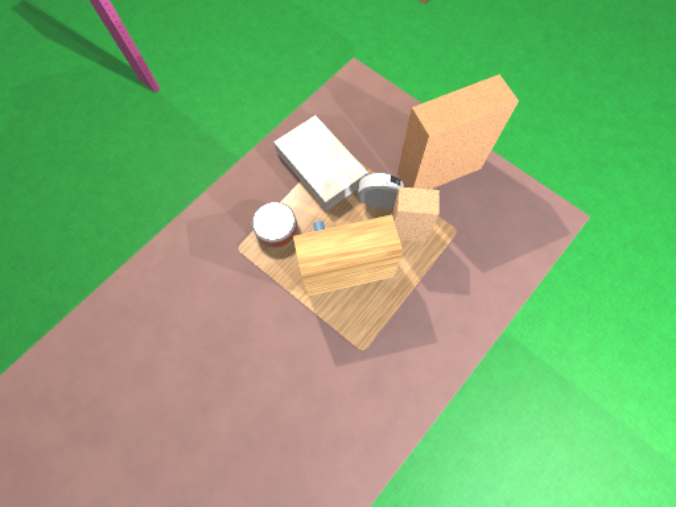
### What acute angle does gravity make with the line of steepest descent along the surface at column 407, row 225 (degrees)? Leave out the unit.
0

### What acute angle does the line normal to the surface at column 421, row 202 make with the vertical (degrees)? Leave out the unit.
0

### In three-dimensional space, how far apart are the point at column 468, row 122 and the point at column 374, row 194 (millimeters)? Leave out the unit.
209

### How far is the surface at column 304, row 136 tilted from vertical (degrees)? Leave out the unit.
90

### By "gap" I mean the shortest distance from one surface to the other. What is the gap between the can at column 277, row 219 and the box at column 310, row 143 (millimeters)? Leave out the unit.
58

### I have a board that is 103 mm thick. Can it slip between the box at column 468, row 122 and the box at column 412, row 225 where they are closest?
no

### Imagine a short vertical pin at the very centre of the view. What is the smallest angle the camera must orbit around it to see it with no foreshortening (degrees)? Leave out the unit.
70

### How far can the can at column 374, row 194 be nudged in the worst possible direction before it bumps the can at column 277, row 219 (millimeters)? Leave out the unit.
127

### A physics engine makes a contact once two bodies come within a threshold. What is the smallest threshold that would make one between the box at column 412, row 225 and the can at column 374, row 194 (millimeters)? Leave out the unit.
18

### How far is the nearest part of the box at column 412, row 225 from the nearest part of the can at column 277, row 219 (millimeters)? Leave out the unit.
183

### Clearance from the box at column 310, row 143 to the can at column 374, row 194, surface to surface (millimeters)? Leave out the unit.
9

